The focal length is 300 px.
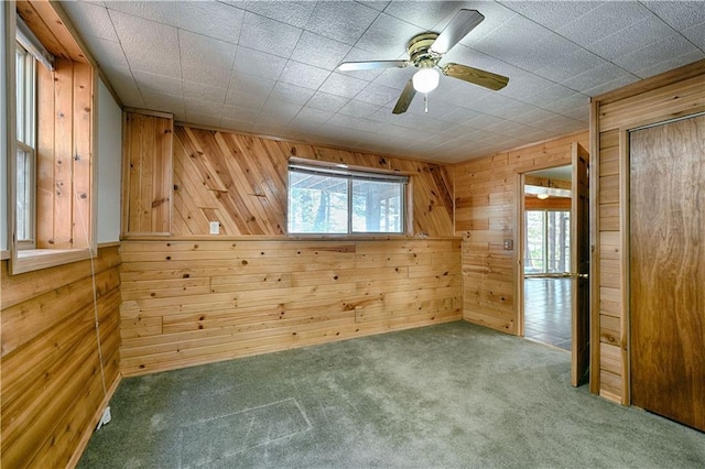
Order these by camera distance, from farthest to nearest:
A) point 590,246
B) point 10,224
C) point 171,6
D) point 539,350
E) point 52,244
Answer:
1. point 539,350
2. point 590,246
3. point 52,244
4. point 171,6
5. point 10,224

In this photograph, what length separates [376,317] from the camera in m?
3.97

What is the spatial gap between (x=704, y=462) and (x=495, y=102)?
2647mm

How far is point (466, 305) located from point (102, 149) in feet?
15.0

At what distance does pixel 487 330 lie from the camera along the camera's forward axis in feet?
13.2

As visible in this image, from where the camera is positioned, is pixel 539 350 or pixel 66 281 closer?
pixel 66 281

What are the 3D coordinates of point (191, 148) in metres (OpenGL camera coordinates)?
(-1.63, 0.87, -3.05)

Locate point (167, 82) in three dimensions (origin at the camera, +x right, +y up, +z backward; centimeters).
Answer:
(-136, 113, -223)

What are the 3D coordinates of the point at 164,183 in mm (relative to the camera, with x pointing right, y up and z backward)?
(-1764, 481, -2836)

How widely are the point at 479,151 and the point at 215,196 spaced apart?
10.8 feet

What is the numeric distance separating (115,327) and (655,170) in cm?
436

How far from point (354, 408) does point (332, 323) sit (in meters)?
1.51

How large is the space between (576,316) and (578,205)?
933mm

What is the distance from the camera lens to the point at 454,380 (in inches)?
104

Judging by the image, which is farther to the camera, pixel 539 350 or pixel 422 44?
pixel 539 350

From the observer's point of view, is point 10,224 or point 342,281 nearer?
point 10,224

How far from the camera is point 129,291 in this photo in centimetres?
273

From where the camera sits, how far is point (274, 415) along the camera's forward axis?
2.13 meters

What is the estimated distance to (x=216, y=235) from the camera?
310 centimetres

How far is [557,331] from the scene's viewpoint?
157 inches

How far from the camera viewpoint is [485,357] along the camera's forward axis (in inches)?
124

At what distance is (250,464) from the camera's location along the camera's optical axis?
1684 mm

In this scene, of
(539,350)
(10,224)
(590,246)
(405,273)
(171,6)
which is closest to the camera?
(10,224)
